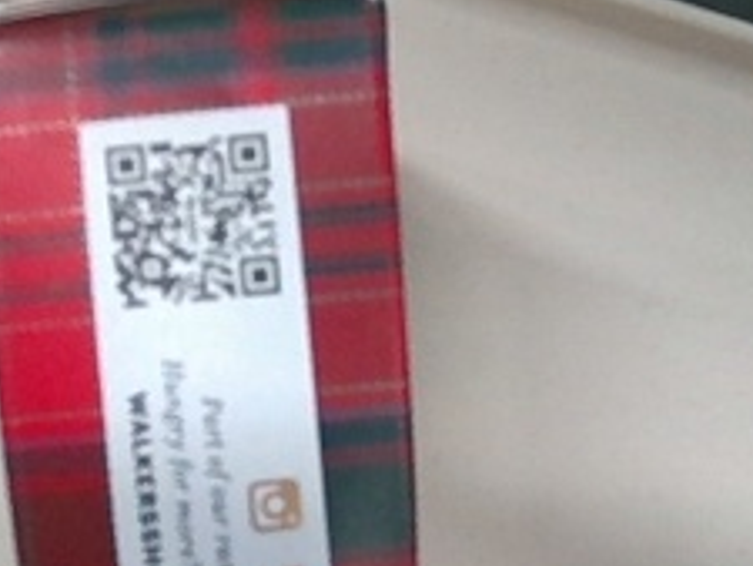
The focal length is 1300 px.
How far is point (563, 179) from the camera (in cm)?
23.0
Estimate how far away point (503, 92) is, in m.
0.23
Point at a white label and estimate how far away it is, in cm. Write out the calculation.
Location: (192, 195)
Edge pixels: (115, 516), (322, 497)
Size in the image = √((322 - 115)² + (516 - 497)²) = 208 px
Real size ≈ 1.8 cm
Depth = focal length · real size / size in the image = 1300 · 1.8 / 208 = 11.2 cm
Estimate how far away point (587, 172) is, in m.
0.23
